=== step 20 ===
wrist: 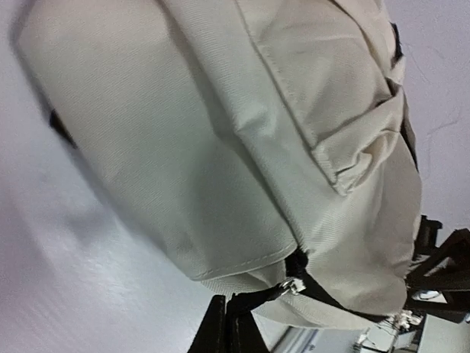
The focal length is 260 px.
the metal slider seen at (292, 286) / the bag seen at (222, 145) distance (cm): 6.7
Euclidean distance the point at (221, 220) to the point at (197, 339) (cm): 5.4
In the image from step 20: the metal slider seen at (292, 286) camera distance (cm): 10.4
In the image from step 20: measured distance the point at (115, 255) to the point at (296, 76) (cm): 13.2
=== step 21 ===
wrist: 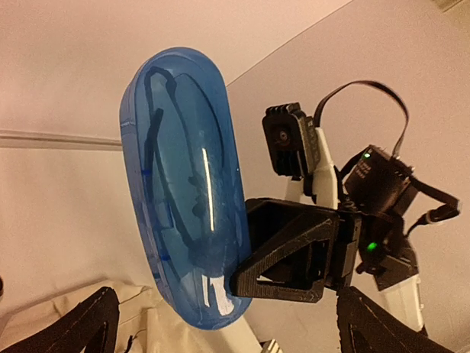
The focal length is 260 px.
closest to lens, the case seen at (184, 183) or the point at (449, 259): case seen at (184, 183)
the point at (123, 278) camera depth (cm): 46.4
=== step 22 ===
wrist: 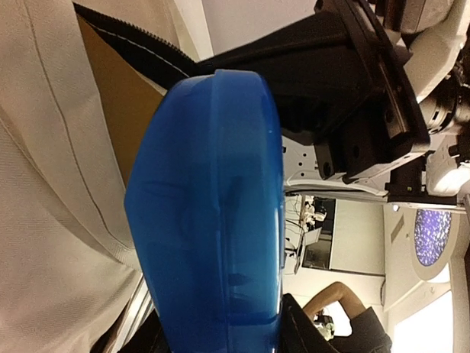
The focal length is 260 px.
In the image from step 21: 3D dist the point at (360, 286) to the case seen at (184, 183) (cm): 67.3
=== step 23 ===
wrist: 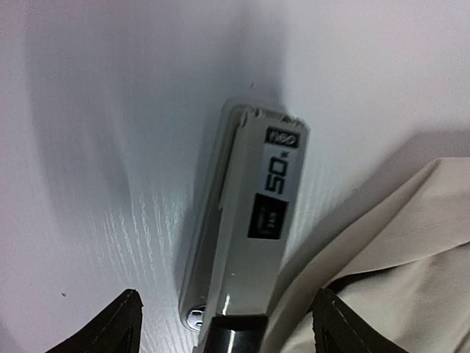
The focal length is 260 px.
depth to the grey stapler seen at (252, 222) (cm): 9.3
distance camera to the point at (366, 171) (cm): 14.3
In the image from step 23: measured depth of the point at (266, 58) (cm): 11.0
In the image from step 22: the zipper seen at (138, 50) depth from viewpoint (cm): 9.7
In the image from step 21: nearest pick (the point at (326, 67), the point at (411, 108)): point at (411, 108)
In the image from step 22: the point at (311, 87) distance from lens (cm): 10.1
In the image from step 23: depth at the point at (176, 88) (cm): 10.8
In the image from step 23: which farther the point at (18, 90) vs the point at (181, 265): point at (181, 265)
